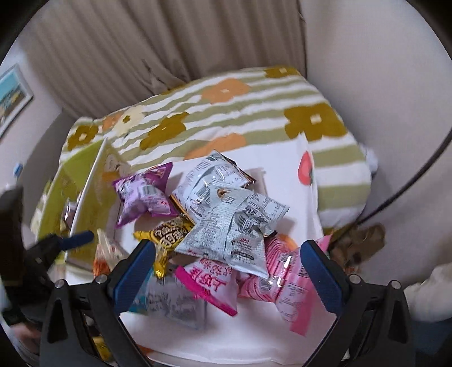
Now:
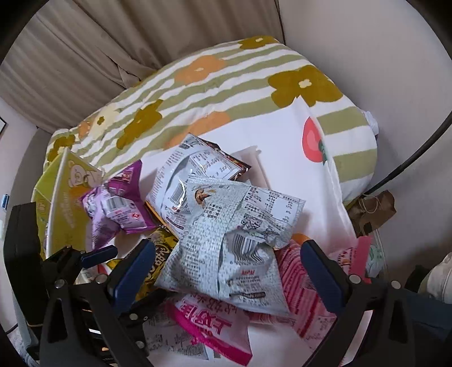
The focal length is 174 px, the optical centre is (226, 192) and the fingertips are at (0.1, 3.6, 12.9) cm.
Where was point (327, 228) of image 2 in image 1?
[306, 233]
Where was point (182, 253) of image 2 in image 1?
[204, 223]
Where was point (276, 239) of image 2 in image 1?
[265, 227]
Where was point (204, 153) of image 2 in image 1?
[225, 166]
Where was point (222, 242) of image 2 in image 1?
[232, 217]
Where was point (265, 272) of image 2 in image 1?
[255, 246]
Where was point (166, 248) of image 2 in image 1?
[184, 230]
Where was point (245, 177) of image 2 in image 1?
[251, 187]
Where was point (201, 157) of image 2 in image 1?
[223, 169]
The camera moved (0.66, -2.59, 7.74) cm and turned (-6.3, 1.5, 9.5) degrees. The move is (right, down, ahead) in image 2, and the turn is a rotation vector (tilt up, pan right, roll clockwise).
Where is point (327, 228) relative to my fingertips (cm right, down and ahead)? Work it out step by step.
Match in image 1: (306, 233)
Lens distortion: noticeable, but triangulation still works here
Without the rotation = (306, 233) rotated by (6.3, -1.5, -9.5) degrees = (303, 200)
Parallax in y = 200 − 228 = -28 px
Pixels from centre = 200 − 192 = 8 px
Depth = (focal length × move down − pixels from centre × move ahead) ÷ parallax = (174 × (-2.59) − 8 × 7.74) ÷ (-28) = (-450.66 − 61.92) ÷ (-28) = -512.58 ÷ (-28) = 18.3 cm
Right of the camera ≈ 12.4 cm
Down from the camera ≈ 4.3 cm
Offset = (right, down, depth) − fingertips = (12.4, 4.3, 18.3) − (0.1, 3.6, 12.9) = (12.3, 0.7, 5.4) cm
Between the fingers? no
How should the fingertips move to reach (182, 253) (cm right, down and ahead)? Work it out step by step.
Match in image 1: (204, 223)
Lens distortion: small
Without the rotation = (204, 223) rotated by (6.3, -1.5, -9.5) degrees = (204, 207)
Parallax in y = 207 − 253 = -46 px
Pixels from centre = 207 − 192 = 15 px
Depth = (focal length × move down − pixels from centre × move ahead) ÷ parallax = (174 × (-2.59) − 15 × 7.74) ÷ (-46) = (-450.66 − 116.1) ÷ (-46) = -566.76 ÷ (-46) = 12.3 cm
Right of the camera ≈ -3.3 cm
Down from the camera ≈ 4.6 cm
Offset = (right, down, depth) − fingertips = (-3.3, 4.6, 12.3) − (0.1, 3.6, 12.9) = (-3.4, 1.0, -0.6) cm
Between the fingers? maybe
